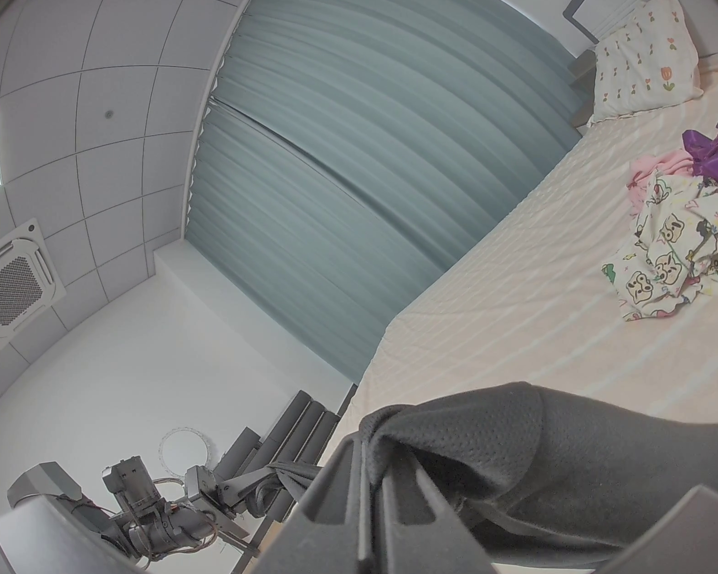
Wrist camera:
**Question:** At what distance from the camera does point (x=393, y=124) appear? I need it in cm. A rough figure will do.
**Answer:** 133cm

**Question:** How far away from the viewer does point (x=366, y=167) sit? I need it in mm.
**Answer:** 1531mm

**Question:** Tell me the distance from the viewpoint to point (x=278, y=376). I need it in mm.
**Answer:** 2351mm

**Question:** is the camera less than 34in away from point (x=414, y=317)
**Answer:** no

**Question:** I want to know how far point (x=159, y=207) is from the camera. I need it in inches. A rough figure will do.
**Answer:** 80in

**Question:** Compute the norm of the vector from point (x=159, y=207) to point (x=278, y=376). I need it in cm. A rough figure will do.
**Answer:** 226cm

